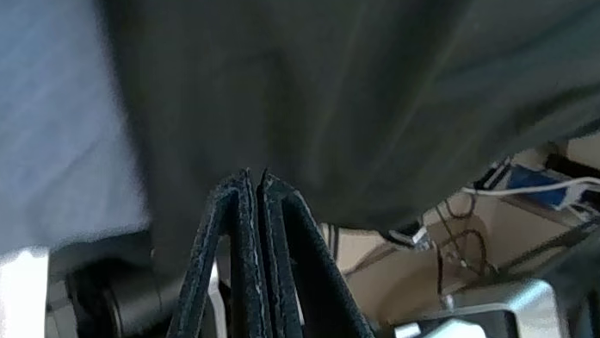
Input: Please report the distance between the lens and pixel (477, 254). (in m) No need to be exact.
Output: 1.59 m
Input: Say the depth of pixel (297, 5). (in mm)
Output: 172 mm
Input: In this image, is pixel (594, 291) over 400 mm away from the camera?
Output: yes
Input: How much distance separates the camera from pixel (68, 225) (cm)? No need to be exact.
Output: 17 cm
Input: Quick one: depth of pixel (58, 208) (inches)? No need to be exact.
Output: 6 in
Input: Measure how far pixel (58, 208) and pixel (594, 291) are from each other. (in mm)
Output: 508 mm
